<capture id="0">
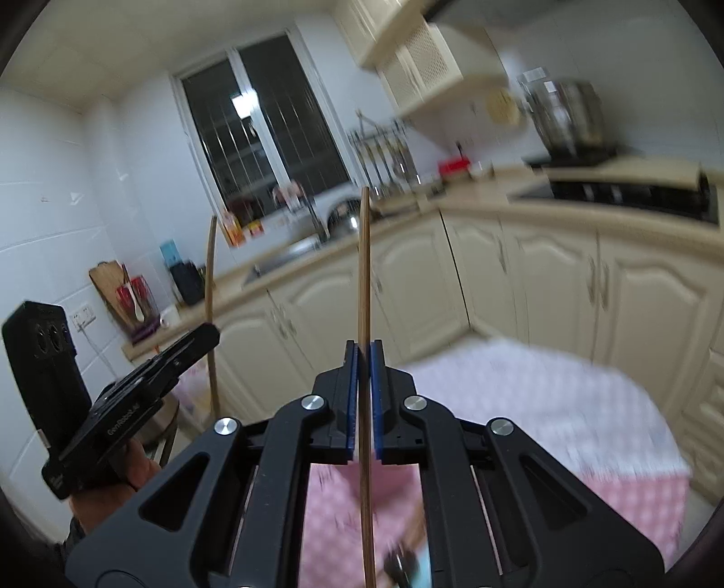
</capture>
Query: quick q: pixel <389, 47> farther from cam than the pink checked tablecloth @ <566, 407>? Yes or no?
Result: Yes.
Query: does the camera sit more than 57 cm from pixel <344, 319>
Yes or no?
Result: Yes.
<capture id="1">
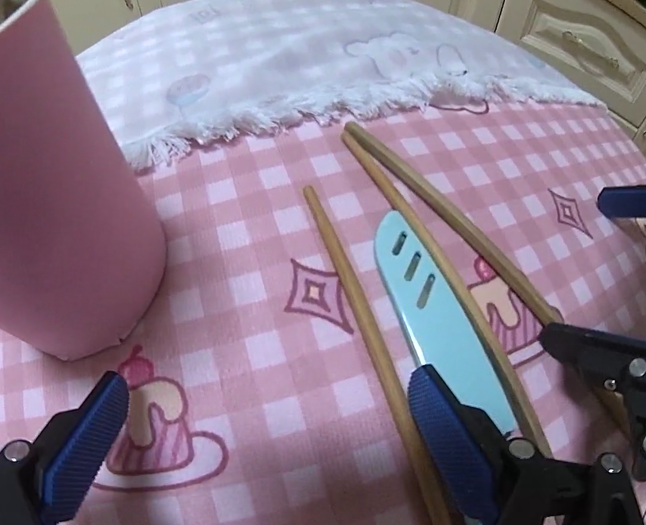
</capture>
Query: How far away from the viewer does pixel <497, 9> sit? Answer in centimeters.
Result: 51 cm.
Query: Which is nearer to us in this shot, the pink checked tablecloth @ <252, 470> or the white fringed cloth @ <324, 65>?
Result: The pink checked tablecloth is nearer.
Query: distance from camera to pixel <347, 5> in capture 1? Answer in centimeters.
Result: Roughly 25 cm from the viewpoint.
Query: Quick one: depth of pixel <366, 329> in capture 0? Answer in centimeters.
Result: Looks like 13 cm.
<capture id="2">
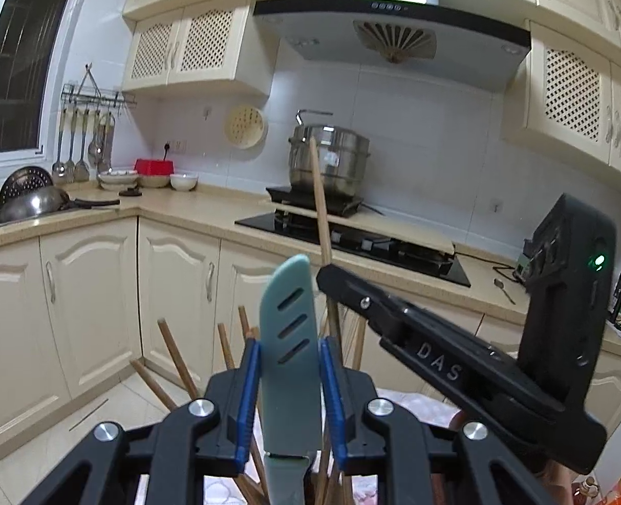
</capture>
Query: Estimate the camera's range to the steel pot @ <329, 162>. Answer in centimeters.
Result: Its depth is about 102 cm.
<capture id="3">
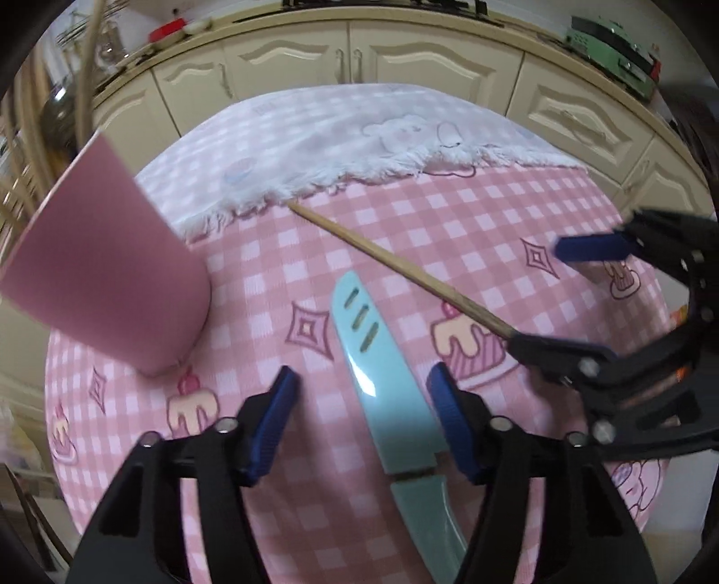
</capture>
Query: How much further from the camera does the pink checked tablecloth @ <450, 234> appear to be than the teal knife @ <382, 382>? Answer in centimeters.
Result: The gap is 4 cm.
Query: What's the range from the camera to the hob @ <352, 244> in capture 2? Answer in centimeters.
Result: It's about 95 cm away.
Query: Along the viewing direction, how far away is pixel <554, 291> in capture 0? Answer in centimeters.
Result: Roughly 77 cm from the viewpoint.
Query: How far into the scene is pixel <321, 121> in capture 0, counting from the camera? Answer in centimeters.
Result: Close to 161 cm.
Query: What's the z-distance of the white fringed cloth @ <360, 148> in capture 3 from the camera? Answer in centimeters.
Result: Roughly 19 cm.
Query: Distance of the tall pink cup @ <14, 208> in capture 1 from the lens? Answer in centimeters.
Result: I'd estimate 6 cm.
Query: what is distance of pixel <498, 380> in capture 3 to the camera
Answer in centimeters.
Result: Looks like 12 cm.
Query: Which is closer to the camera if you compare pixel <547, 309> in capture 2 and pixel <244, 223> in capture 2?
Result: Going with pixel <547, 309> in capture 2.
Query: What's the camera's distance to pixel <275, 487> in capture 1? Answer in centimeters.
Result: About 10 cm.
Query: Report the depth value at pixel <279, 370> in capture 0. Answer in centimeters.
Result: Looks like 123 cm.
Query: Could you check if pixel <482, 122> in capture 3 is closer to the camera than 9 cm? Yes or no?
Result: No.
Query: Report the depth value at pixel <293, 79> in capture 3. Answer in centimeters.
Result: The depth is 58 cm.
